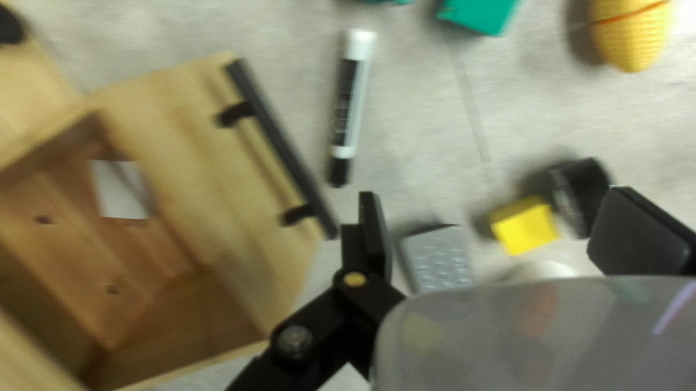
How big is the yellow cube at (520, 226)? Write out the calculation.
Physical span ≈ 4.2 cm
Opposite edges: (496, 237), (551, 214)
Span in the image = √((551 - 496)² + (237 - 214)²) = 60 px
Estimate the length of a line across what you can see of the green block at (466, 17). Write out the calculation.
Physical span ≈ 4.1 cm
Opposite edges: (438, 17), (509, 17)
Span in the image = 509 - 438 = 71 px
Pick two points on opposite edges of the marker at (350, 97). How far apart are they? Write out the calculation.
Physical span ≈ 11.9 cm
Opposite edges: (335, 187), (362, 29)
Span in the image = √((362 - 335)² + (187 - 29)²) = 160 px
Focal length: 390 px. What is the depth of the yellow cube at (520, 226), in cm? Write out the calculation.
Distance = focal length · physical span / span in the image = 390 · 4.2 / 60 = 27.3 cm
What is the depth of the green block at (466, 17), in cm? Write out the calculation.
Distance = focal length · physical span / span in the image = 390 · 4.1 / 71 = 22.5 cm
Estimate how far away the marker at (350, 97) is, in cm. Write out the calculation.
Distance = focal length · physical span / span in the image = 390 · 11.9 / 160 = 29.0 cm
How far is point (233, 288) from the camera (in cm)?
19.6
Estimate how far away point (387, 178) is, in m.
0.328
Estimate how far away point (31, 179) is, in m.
0.297
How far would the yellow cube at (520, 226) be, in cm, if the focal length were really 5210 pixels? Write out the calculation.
Distance = focal length · physical span / span in the image = 5210 · 4.2 / 60 = 364.7 cm
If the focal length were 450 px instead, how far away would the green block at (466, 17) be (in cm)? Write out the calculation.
Distance = focal length · physical span / span in the image = 450 · 4.1 / 71 = 26.0 cm
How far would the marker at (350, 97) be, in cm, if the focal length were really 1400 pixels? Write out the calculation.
Distance = focal length · physical span / span in the image = 1400 · 11.9 / 160 = 104.1 cm
